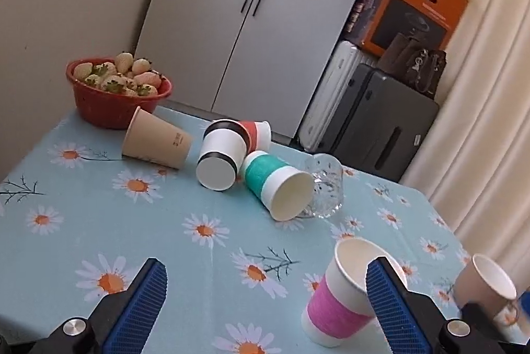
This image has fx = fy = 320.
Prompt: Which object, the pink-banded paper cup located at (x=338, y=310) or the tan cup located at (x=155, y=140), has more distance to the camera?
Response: tan cup

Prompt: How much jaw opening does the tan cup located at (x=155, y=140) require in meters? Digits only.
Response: 0.06

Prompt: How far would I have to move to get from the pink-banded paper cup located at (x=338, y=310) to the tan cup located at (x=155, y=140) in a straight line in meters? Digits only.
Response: 0.30

